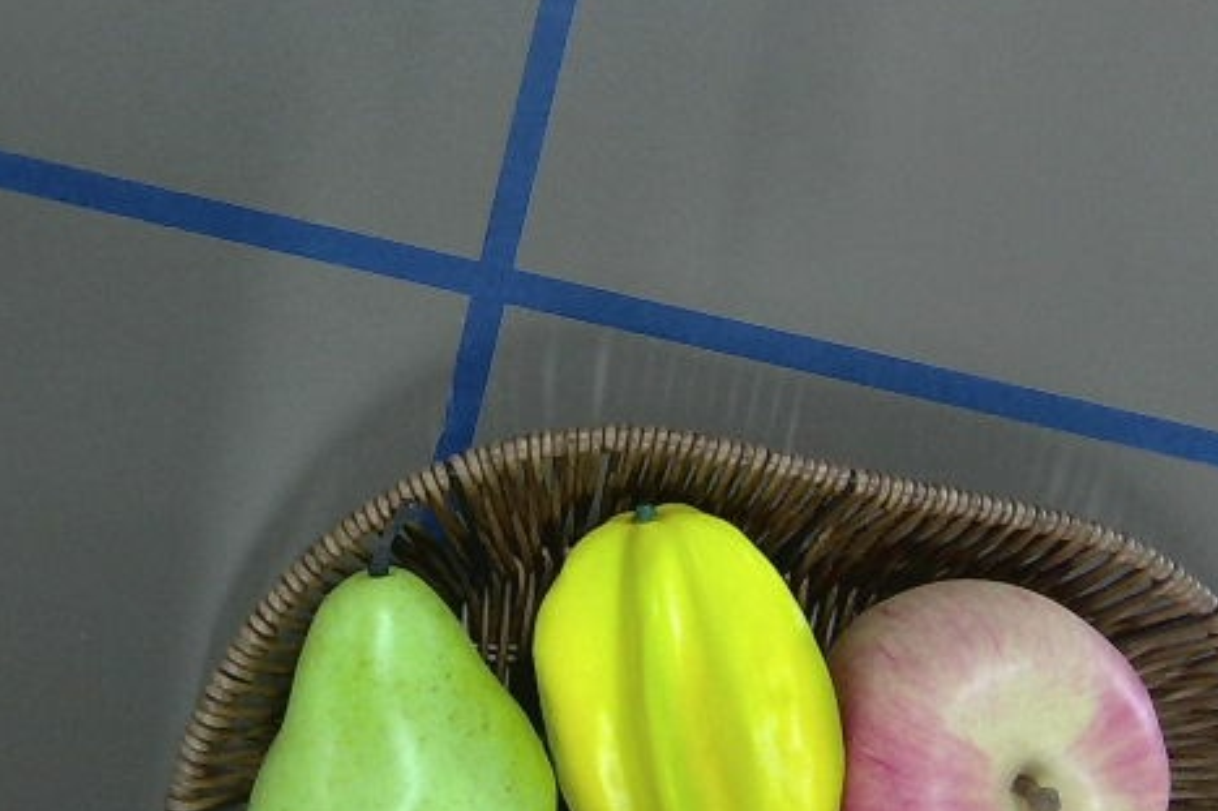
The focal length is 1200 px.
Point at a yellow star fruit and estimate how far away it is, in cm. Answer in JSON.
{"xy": [687, 715], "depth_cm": 28.0}
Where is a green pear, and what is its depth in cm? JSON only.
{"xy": [397, 783], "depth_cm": 27.1}
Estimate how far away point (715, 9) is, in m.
0.345
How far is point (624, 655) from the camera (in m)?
0.287
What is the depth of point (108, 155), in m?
0.333
